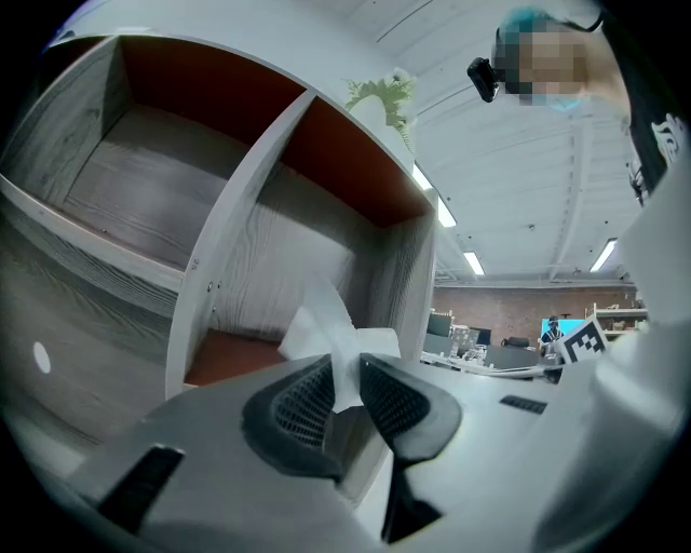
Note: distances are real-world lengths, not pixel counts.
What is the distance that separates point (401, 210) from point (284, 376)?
28.8cm

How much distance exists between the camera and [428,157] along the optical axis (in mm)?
1468

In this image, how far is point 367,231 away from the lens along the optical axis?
320mm

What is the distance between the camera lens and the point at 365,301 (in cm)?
30.8

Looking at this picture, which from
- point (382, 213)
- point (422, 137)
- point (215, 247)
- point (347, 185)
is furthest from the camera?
point (422, 137)

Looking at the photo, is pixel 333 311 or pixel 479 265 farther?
pixel 479 265

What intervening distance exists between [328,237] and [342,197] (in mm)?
80

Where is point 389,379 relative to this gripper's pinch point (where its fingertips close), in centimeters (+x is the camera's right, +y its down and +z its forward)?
(1.5, 0.1, -3.4)

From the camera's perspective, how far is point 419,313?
0.731 ft

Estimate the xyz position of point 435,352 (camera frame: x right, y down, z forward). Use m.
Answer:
(1.152, 0.982, 1.842)

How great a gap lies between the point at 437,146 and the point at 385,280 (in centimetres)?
192.4

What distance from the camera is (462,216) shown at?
7.078 feet

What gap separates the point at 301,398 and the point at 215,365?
85 millimetres

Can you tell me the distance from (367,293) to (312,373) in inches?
9.39

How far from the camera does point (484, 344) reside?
306.1 cm

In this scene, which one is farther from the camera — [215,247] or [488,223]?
[488,223]

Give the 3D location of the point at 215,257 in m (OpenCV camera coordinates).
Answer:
(-0.083, -0.012, 0.087)

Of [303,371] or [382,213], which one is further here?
[382,213]

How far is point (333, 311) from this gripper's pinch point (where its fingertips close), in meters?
0.034

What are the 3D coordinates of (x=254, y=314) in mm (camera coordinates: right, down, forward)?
(-124, 51, 200)

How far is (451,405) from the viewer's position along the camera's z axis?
46 millimetres

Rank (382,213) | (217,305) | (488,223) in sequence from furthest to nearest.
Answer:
(488,223) → (382,213) → (217,305)

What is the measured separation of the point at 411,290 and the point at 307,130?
266 millimetres

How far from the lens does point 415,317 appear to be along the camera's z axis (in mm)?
226

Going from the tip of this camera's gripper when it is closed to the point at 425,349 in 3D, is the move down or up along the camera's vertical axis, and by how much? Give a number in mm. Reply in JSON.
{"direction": "down", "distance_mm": 921}

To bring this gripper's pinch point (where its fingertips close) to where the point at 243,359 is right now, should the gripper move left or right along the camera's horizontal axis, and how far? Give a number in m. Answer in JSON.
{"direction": "left", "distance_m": 0.104}

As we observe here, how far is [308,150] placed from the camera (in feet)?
0.623
